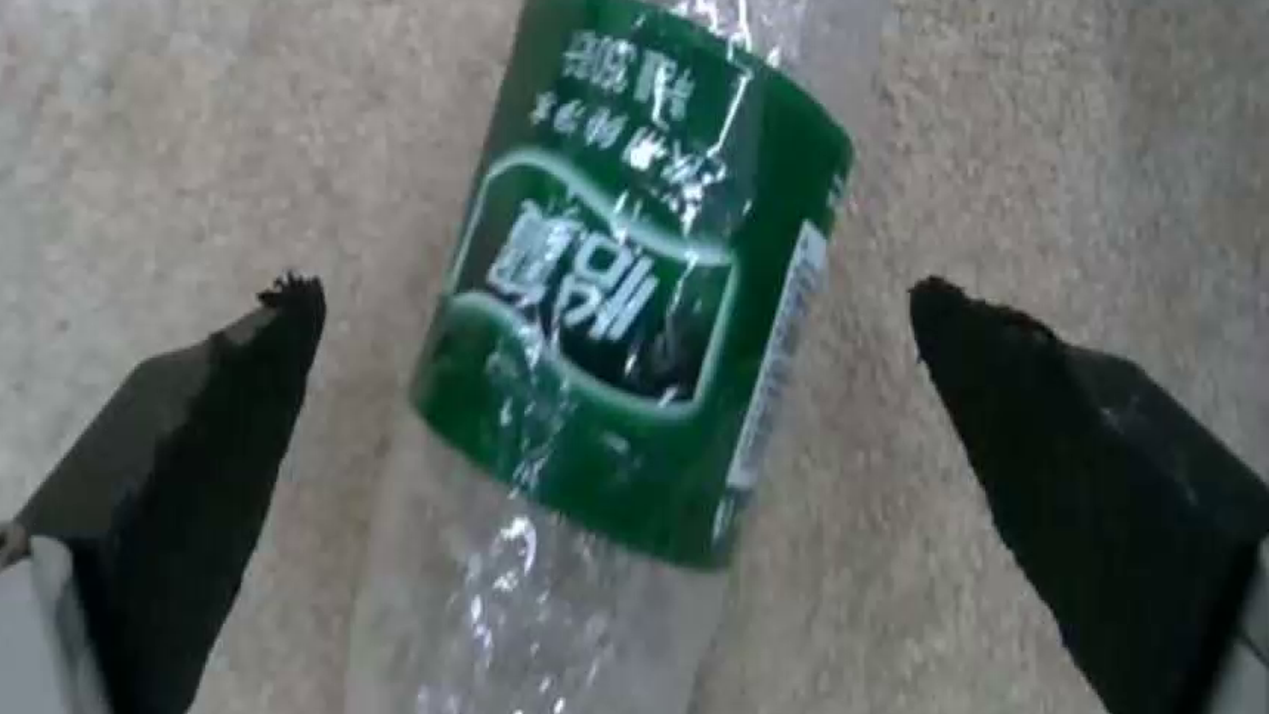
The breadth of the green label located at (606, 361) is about 5 centimeters.
